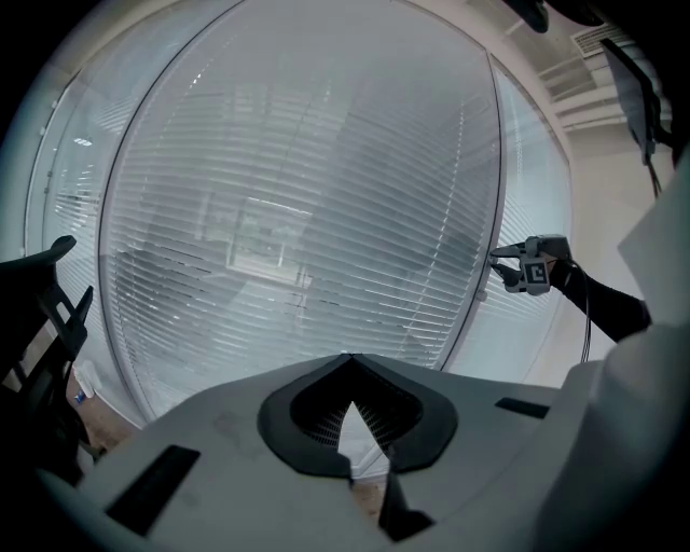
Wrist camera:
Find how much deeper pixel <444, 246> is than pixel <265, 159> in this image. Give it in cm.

11 centimetres.

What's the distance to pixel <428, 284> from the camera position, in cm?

35 centimetres.

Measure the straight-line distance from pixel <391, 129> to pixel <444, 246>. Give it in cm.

28 centimetres.

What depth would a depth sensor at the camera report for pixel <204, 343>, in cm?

27 centimetres.

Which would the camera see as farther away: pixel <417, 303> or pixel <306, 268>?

Pixel <417, 303>.

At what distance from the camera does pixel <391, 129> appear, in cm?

26 centimetres.

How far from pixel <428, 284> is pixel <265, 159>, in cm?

42 centimetres.

